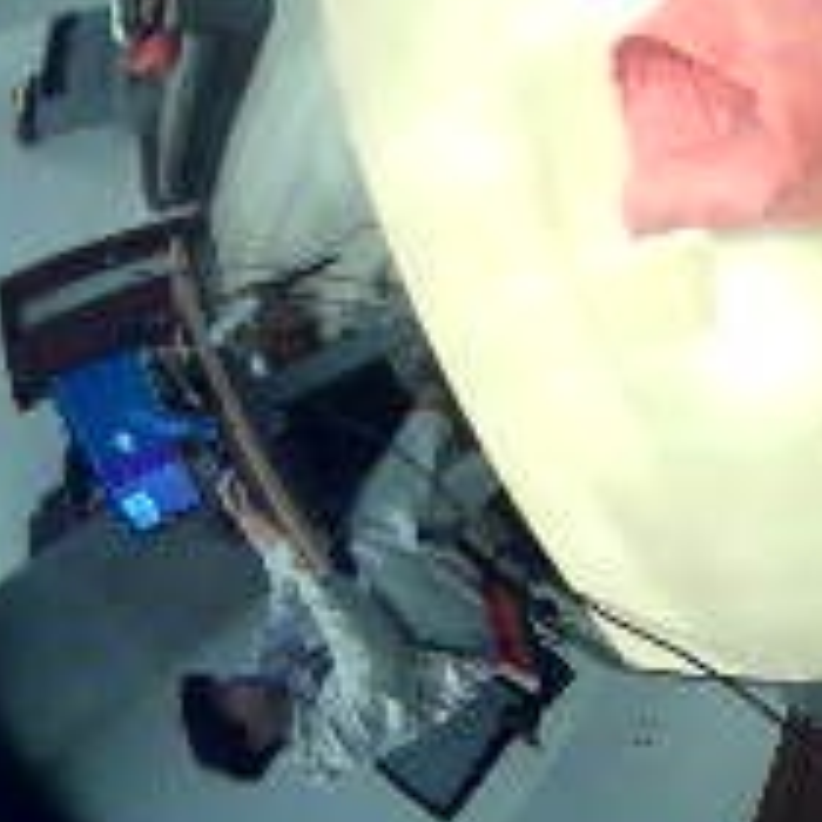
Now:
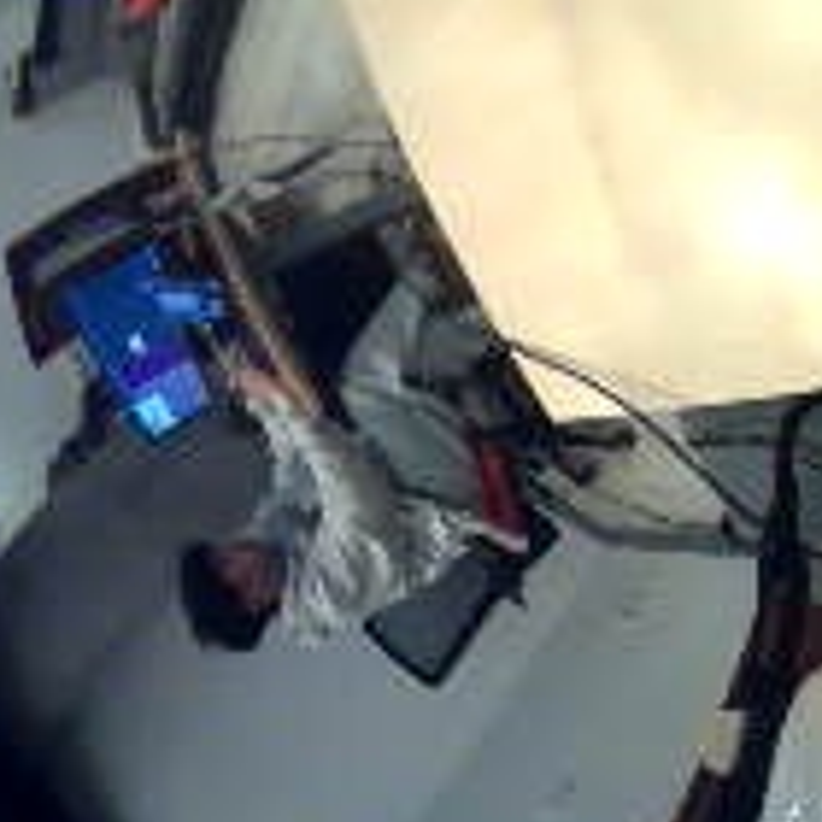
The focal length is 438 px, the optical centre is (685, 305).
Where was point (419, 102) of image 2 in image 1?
[476, 354]
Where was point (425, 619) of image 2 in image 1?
[436, 754]
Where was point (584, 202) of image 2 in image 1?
[704, 516]
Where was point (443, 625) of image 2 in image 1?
[454, 760]
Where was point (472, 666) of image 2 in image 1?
[485, 799]
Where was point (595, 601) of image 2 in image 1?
[607, 724]
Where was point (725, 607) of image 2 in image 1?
[742, 737]
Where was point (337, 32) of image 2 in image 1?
[343, 127]
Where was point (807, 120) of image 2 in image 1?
out of view
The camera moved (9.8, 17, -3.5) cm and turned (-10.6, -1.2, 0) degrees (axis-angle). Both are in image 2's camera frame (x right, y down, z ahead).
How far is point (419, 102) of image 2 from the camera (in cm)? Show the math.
Same point in image 1: (476, 354)
Lens distortion: too large to triangulate
Depth ~ 35.0 cm
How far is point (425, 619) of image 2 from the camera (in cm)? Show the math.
Same point in image 1: (436, 754)
Lens distortion: too large to triangulate
Depth ~ 99.8 cm
